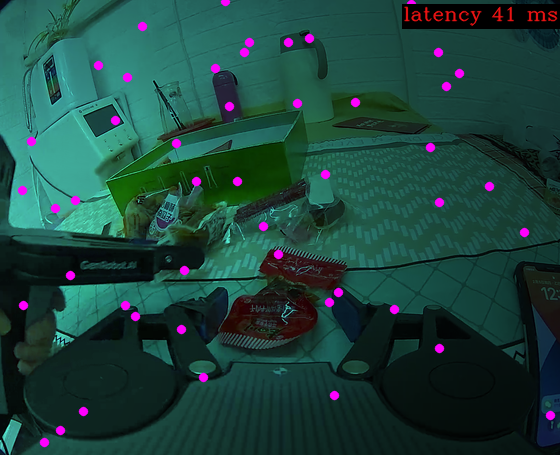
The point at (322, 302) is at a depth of 15.4 cm.
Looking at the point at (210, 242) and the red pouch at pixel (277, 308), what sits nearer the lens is the red pouch at pixel (277, 308).
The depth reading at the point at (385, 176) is 30.0 cm.
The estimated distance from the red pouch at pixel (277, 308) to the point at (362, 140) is 39.2 cm.
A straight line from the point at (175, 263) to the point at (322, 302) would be 9.4 cm long.
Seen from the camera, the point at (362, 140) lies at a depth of 43.9 cm.
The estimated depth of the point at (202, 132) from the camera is 47.7 cm.
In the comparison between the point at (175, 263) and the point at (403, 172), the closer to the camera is the point at (175, 263).
